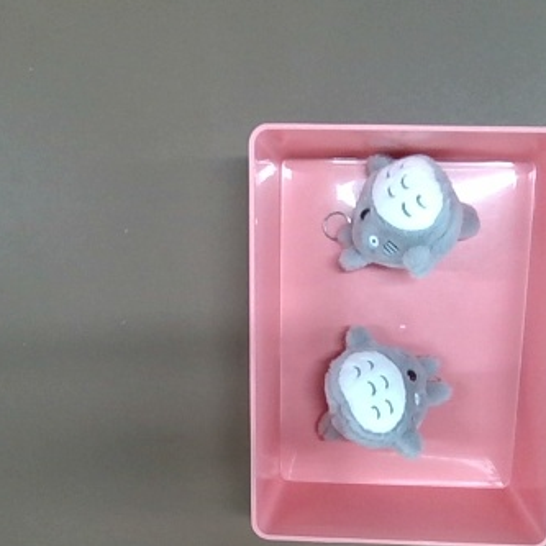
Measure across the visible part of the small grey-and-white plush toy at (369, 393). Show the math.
True size ≈ 9.0 cm
Opposite edges: (327, 376), (424, 416)
Apparent size = √((424 - 327)² + (416 - 376)²) = 105 px
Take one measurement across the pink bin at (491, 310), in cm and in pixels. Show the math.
True size ≈ 32.3 cm
Opposite edges: (411, 544), (420, 126)
Apparent size = √((420 - 411)² + (544 - 126)²) = 418 px
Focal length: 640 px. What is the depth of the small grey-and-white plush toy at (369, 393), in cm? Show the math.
Depth = focal length · true size / apparent size = 640 · 9.0 / 105 = 54.9 cm
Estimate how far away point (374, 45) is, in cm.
52.6
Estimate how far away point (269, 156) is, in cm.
50.4
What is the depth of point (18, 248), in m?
0.58
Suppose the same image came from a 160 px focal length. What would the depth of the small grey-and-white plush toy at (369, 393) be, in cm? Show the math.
Depth = focal length · true size / apparent size = 160 · 9.0 / 105 = 13.7 cm
